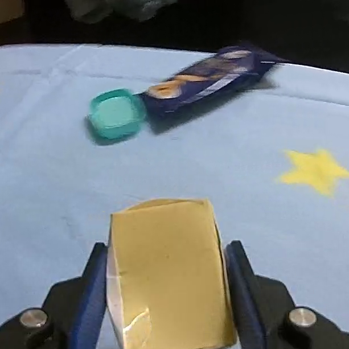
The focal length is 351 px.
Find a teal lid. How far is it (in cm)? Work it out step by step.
Pixel: (115, 115)
Endpoints: (87, 124), (144, 108)
Size in the image = sqrt((144 - 87)**2 + (124 - 108)**2) = 59 px
Real size ~ 4.8 cm
Distance from the camera = focal length * real size / size in the image = 351 * 4.8 / 59 = 28.6 cm
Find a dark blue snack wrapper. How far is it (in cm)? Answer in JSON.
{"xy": [209, 86], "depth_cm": 28.8}
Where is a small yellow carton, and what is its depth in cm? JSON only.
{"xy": [169, 277], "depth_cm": 10.5}
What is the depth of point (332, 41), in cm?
55.6
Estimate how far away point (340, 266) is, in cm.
17.4
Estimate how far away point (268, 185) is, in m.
0.224
